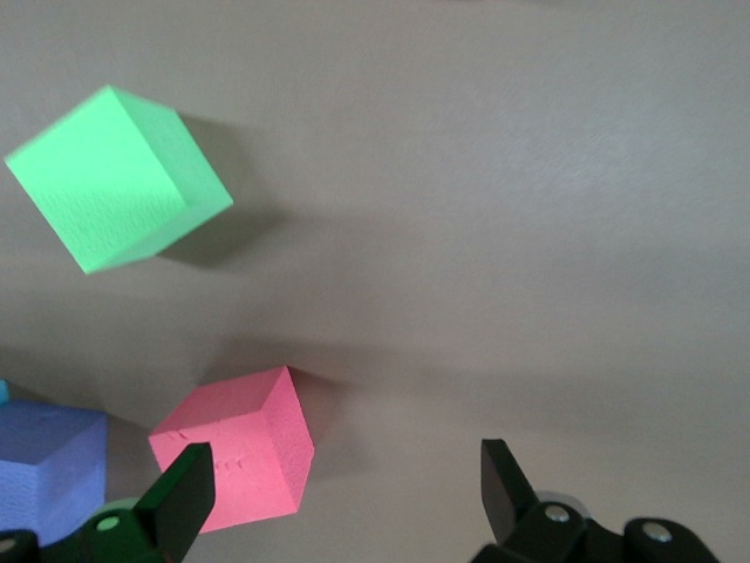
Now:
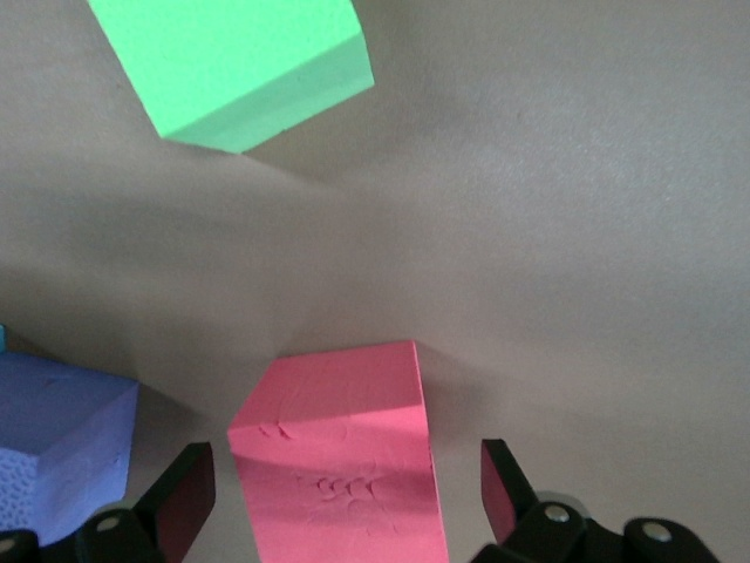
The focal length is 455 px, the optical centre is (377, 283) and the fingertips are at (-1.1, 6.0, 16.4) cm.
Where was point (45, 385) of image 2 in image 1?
[40, 420]
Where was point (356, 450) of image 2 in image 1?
[227, 441]
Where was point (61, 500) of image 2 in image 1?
[55, 495]
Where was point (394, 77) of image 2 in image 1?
[247, 194]
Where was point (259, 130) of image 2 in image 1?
[159, 245]
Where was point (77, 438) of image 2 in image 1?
[64, 453]
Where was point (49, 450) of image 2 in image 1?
[45, 462]
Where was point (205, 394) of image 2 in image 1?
[152, 416]
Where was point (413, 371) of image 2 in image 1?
[270, 388]
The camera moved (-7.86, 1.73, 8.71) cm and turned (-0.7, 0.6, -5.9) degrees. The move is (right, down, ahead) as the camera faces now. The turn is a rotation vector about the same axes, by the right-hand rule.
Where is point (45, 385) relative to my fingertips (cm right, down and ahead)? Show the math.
Match in image 1: (40, 420)
Lens distortion: small, but the parallax is too slight for a reliable depth
Depth by eye ≈ 18.2 cm
Right of the camera ≈ -13.5 cm
Down from the camera ≈ 4.1 cm
From the fingertips = (right, down, depth) - fingertips = (-13.5, 4.1, 18.2) - (-1.1, 6.0, 16.4) = (-12.4, -1.9, 1.8) cm
Between the fingers? no
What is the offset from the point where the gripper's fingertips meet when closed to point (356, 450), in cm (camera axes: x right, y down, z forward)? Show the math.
Match in image 1: (227, 441)
Lens distortion: small
Without the rotation = (227, 441) rotated by (0.7, -0.6, 5.9) degrees = (207, 419)
Disparity in x = 207 - 356 = -149 px
Pixels from centre = 207 - 377 = -170 px
Depth = (focal length × move right - pixels from centre × move ahead) / disparity = (455 × (-7.86) - (-170) × 8.71) / (-149) = (-3576.3 - (-1480.7)) / (-149) = -2095.6 / (-149) = 14.1 cm
Right of the camera = (x - centre x) × depth / focal length = (356 - 377) × 14.1 / 455 = -0.7 cm
Down from the camera = (y - centre y) × depth / focal length = (450 - 283) × 14.1 / 455 = 5.2 cm
From the fingertips = (right, down, depth) - fingertips = (-0.7, 5.2, 14.1) - (-1.1, 6.0, 16.4) = (0.4, -0.8, -2.3) cm
Between the fingers? maybe
